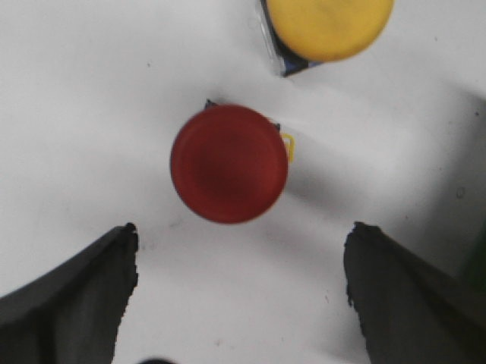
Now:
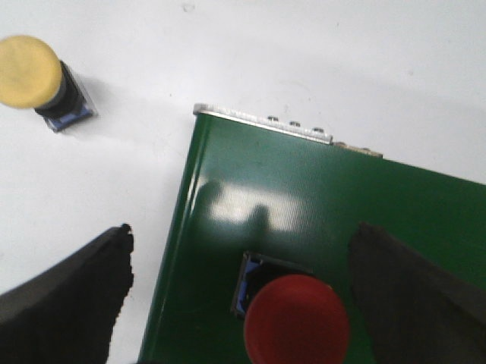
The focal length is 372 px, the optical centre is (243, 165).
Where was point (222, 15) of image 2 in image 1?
out of view
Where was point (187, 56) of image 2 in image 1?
out of view
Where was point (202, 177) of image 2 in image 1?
out of view
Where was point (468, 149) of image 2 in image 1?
out of view
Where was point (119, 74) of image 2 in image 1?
out of view
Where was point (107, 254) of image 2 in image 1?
on the gripper
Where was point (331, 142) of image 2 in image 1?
out of view
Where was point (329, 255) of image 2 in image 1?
out of view
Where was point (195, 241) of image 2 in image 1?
out of view
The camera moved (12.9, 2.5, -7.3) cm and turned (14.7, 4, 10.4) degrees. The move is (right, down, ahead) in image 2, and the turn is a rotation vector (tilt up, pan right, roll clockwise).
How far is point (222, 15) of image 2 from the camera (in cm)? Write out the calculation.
Same point in image 1: out of view, so can't triangulate
Depth: about 28.9 cm
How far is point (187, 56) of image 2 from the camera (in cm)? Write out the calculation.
Same point in image 1: out of view, so can't triangulate
Depth: about 28.3 cm
